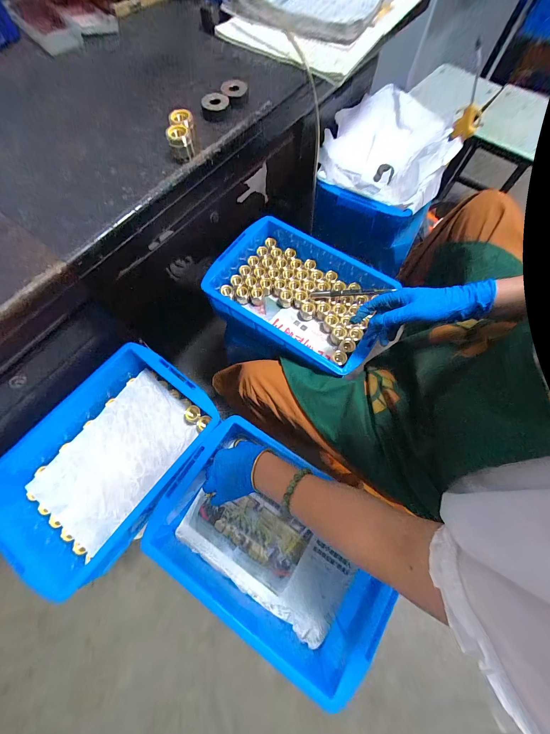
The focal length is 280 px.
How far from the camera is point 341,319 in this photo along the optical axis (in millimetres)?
580

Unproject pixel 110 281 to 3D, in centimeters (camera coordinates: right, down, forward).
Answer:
(-29.6, -15.3, 49.8)

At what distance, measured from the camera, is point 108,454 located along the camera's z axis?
52.8cm

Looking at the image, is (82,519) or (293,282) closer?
(82,519)

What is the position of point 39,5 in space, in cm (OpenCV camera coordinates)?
(-39.0, -59.7, 45.7)

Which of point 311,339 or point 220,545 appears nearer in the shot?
point 220,545

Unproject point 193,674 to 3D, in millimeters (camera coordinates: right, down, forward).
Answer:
(-235, 892, 802)

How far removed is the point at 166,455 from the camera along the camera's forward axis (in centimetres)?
52.3

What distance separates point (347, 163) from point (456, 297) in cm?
50.5

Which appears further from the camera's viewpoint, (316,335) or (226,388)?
(226,388)

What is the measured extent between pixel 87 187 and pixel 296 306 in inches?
15.78

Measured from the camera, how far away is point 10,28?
1.473 feet

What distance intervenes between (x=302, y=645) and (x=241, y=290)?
2.065 ft

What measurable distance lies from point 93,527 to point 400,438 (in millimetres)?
530

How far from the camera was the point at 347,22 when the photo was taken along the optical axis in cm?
47.6

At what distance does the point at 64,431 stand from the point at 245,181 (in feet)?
2.058

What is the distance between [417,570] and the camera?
0.249 meters

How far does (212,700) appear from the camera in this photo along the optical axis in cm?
79.0

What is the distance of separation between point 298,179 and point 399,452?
2.350 feet

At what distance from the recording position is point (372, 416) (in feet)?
1.471

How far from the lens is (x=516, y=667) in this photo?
0.525ft
